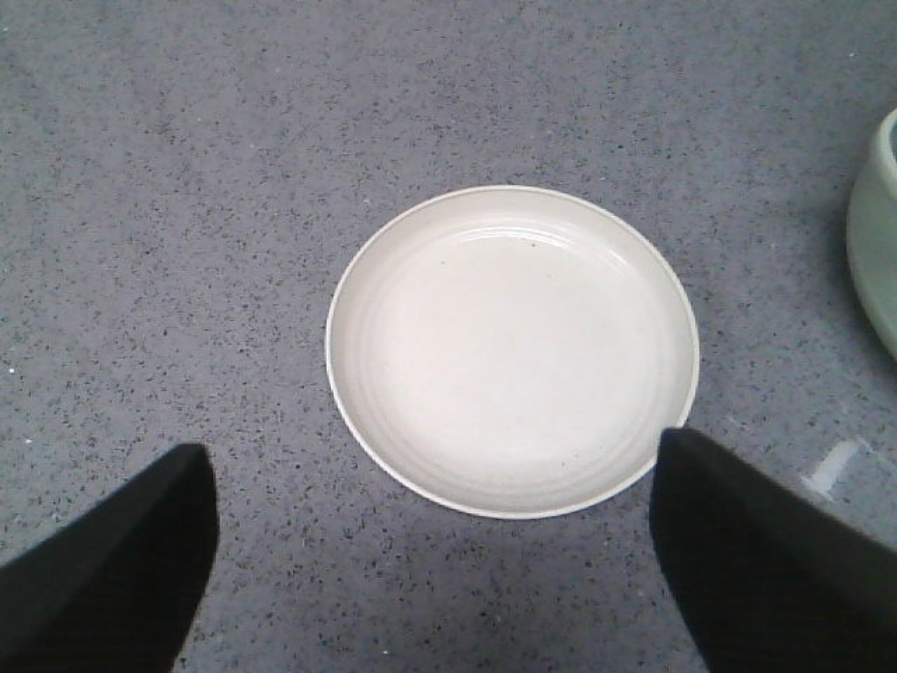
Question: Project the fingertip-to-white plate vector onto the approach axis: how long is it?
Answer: 10.1 inches

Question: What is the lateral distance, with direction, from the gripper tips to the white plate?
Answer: Right: 2.0 inches

